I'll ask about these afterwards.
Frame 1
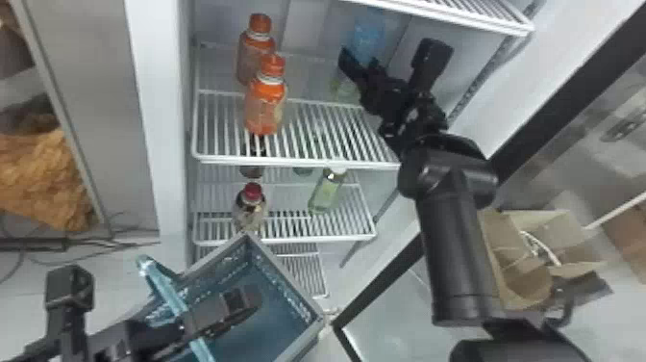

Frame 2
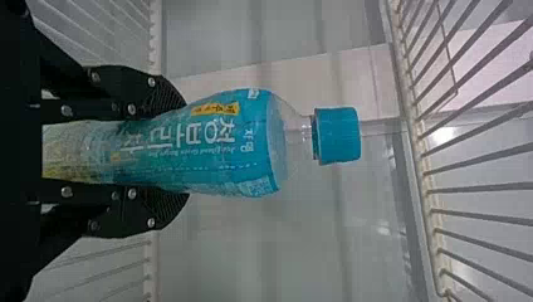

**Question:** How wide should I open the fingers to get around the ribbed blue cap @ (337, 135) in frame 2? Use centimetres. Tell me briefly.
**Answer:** The true width of the ribbed blue cap @ (337, 135) in frame 2 is 2.3cm.

